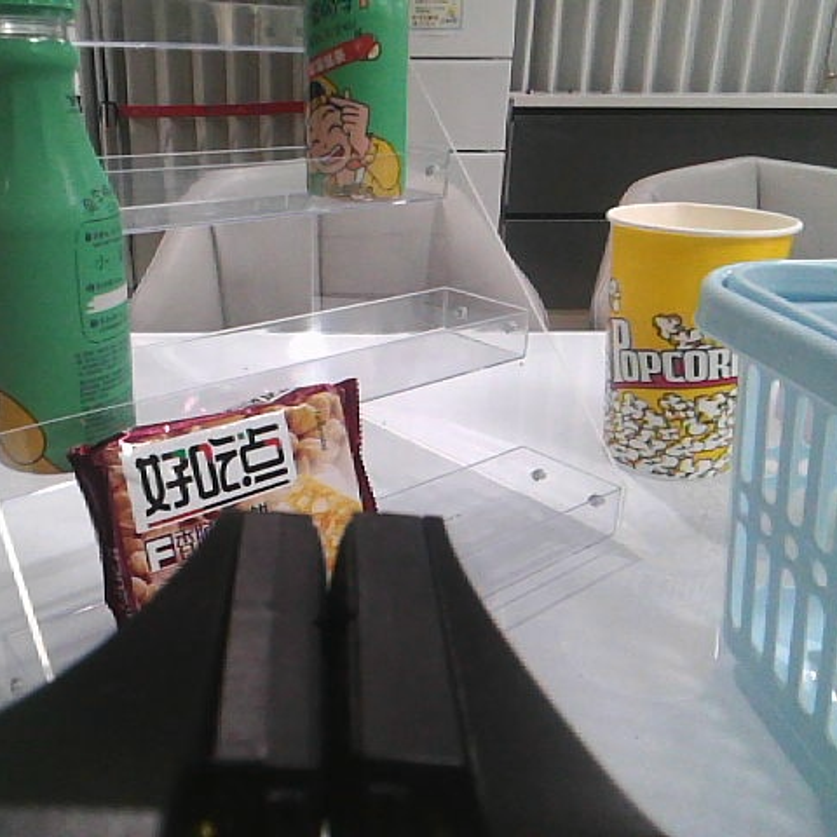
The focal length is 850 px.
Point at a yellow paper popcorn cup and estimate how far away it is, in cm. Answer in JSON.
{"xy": [672, 330], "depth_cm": 56.3}
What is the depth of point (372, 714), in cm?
7.4
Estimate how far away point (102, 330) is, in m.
0.369
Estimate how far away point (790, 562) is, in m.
0.343
